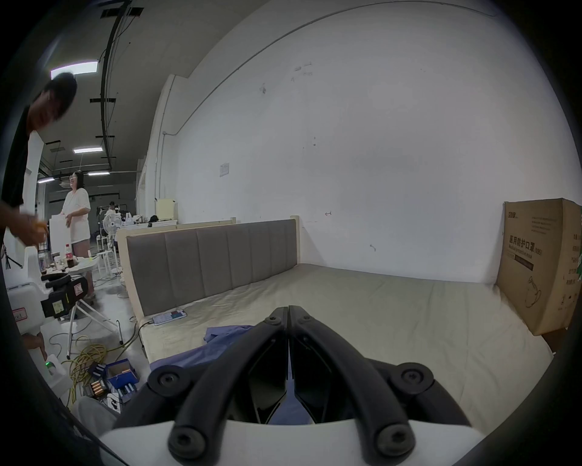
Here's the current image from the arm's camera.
How far into the scene is point [401, 207], counting from the camera in cm?
91.8
Is point [312, 158] or point [400, 192] the nearer one?
point [400, 192]
distance from camera to point [368, 336] in cm?
46.5
Find the distance between point [256, 265] and point [312, 158]. [cm]
89.8
How much distance separates the camera from point [170, 152] in cm?
353.1
Which would the camera see as farther away: point [273, 127] or point [256, 265]?
point [273, 127]
